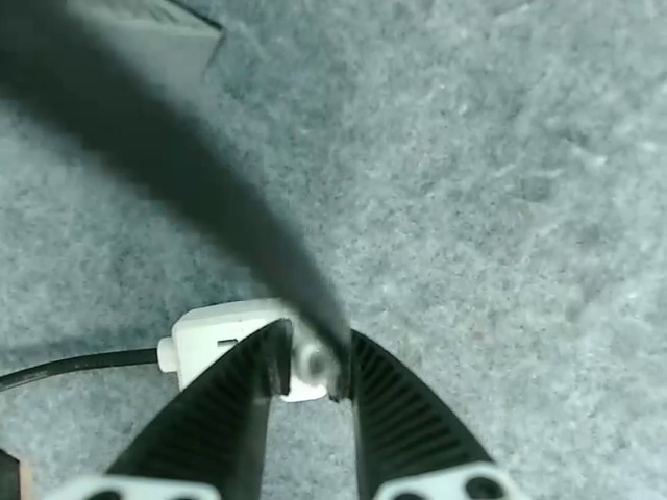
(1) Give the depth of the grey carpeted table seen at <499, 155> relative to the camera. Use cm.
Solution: 14.7
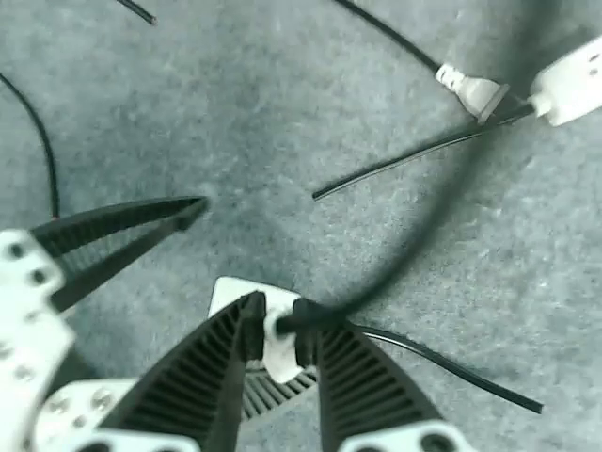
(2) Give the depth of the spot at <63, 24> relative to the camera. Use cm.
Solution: 30.1
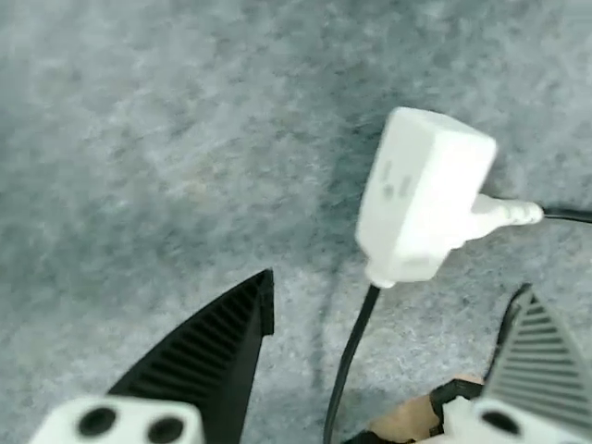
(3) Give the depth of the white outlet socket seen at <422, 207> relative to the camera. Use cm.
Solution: 12.1
